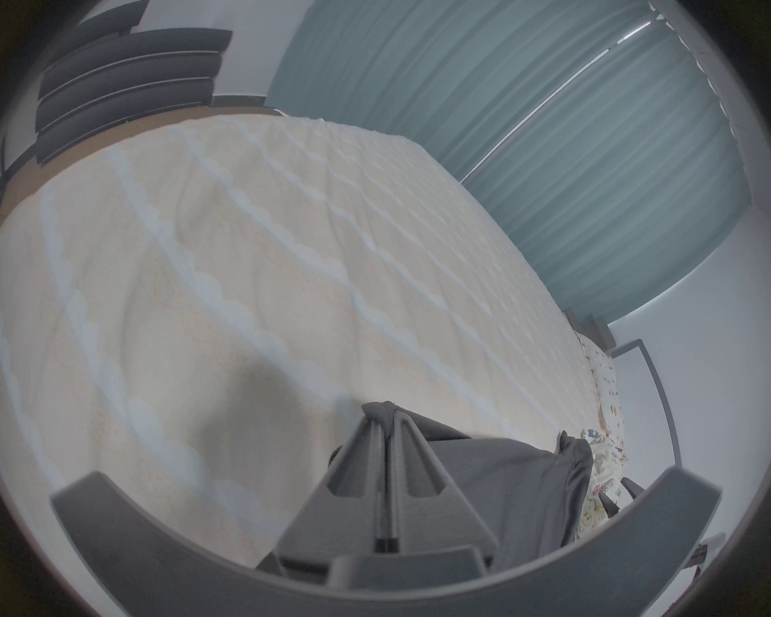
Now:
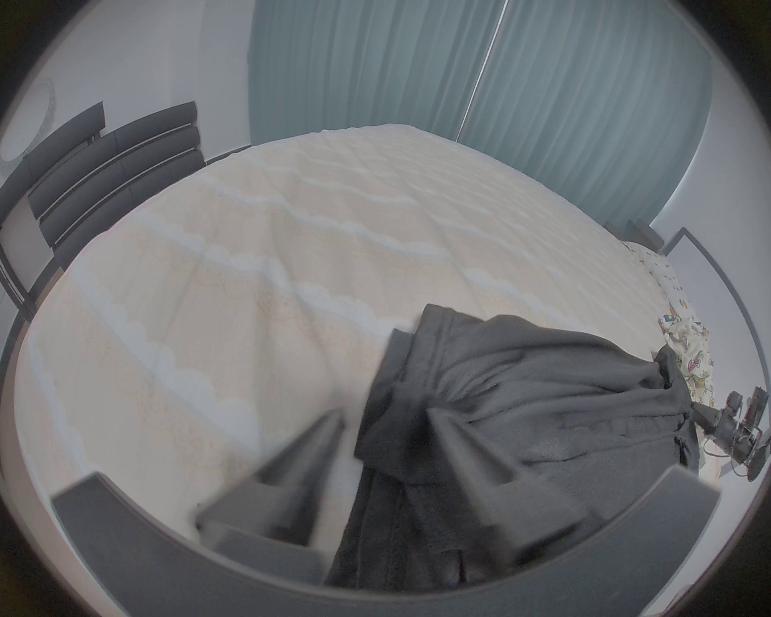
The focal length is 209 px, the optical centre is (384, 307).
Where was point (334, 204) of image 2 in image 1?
[234, 257]
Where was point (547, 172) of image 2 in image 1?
[533, 244]
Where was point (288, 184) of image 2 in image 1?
[203, 198]
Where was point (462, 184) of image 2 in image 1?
[434, 250]
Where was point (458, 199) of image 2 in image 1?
[416, 277]
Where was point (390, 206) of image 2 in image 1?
[309, 278]
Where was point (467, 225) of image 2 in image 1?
[404, 329]
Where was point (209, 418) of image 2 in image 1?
moved
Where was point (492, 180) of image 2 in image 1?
[472, 248]
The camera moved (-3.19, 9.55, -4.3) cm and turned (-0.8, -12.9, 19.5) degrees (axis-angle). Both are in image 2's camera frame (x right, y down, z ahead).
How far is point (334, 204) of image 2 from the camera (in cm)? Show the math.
Same point in image 1: (234, 257)
Lens distortion: too large to triangulate
Depth by eye ≈ 18.8 cm
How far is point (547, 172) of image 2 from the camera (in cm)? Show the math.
Same point in image 1: (533, 244)
Lens distortion: too large to triangulate
Depth by eye ≈ 101.3 cm
